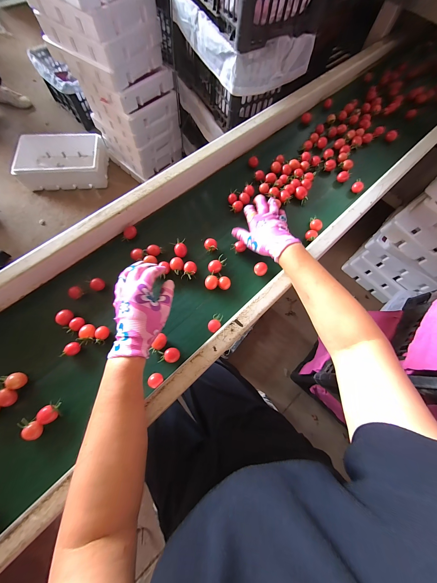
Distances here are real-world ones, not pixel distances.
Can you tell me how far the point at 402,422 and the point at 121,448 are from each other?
1.029 ft

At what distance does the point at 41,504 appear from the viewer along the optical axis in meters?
0.28

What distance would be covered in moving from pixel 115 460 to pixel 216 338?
0.667ft

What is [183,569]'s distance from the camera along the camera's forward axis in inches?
8.11

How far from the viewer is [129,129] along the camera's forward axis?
884 mm

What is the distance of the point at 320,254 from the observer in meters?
0.43

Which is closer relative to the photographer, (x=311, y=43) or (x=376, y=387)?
(x=376, y=387)

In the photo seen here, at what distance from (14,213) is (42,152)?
1.249ft

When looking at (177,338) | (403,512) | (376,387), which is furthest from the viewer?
(177,338)

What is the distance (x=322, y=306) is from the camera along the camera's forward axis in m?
0.34

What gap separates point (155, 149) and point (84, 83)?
333mm

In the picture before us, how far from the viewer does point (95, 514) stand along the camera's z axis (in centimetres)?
23.7

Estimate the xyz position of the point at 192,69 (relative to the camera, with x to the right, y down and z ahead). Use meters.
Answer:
(-0.093, -0.786, 0.751)

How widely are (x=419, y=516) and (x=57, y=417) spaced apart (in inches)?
18.04

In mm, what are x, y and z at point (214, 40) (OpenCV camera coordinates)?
(-11, -680, 575)

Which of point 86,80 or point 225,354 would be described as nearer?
point 225,354

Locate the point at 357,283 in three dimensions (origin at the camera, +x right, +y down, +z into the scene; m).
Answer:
(0.710, -0.042, 1.082)

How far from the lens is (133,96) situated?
0.82 metres

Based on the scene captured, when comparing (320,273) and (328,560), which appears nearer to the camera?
(328,560)

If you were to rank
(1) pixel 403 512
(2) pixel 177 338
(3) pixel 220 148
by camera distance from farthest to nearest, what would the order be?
(3) pixel 220 148 > (2) pixel 177 338 > (1) pixel 403 512

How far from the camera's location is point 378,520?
153 millimetres

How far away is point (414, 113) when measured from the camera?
65.6 centimetres

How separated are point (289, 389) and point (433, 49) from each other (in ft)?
4.55
